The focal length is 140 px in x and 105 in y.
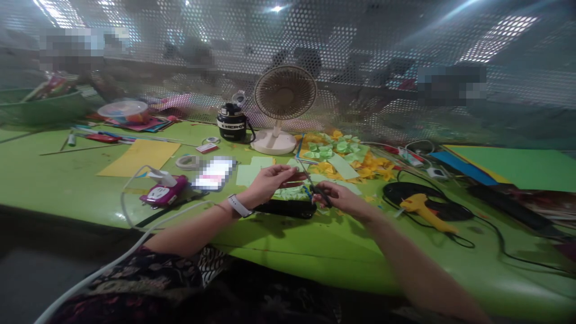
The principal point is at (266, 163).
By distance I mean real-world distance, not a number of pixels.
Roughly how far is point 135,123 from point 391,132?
127.4cm

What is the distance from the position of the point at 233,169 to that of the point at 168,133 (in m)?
0.395

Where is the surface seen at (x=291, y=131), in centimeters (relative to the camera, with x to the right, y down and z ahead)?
(12.4, -20.9, 68.4)

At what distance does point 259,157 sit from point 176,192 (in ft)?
0.942

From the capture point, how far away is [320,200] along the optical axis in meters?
0.249

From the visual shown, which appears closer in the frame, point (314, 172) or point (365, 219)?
point (365, 219)

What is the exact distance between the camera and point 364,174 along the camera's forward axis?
0.481m

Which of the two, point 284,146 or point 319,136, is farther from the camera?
point 319,136

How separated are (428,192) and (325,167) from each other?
32.9 centimetres

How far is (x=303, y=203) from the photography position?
37.8cm

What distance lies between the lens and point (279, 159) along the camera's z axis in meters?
0.520

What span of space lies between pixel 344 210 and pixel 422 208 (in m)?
0.288

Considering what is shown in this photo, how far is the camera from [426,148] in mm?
649

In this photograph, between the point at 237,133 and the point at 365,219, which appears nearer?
the point at 365,219

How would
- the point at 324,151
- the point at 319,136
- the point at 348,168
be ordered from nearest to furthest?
the point at 348,168 < the point at 324,151 < the point at 319,136

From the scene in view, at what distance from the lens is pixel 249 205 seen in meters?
0.263

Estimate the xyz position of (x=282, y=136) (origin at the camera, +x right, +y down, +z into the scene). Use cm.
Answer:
(6.8, -15.1, 59.3)

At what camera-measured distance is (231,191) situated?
389 mm

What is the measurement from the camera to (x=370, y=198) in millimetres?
408

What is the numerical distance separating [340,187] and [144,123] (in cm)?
85.7

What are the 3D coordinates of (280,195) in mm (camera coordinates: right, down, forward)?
(39, 115, 386)

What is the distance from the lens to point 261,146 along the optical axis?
21.35 inches

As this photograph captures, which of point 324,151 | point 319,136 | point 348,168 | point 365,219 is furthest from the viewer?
point 319,136
